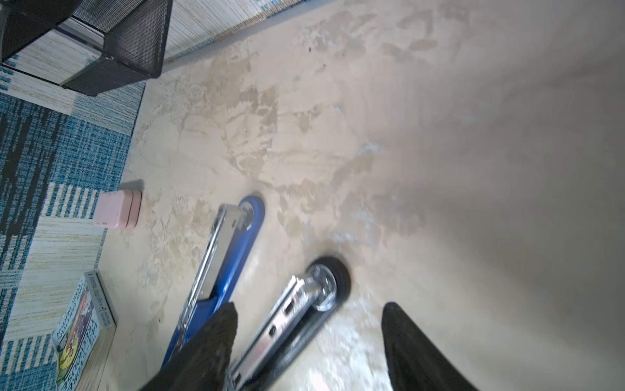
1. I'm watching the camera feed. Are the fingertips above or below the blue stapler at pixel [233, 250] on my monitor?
below
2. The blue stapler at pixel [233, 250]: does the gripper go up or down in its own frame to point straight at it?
down
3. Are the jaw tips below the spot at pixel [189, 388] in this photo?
no
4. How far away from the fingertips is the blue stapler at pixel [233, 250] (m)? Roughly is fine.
0.15
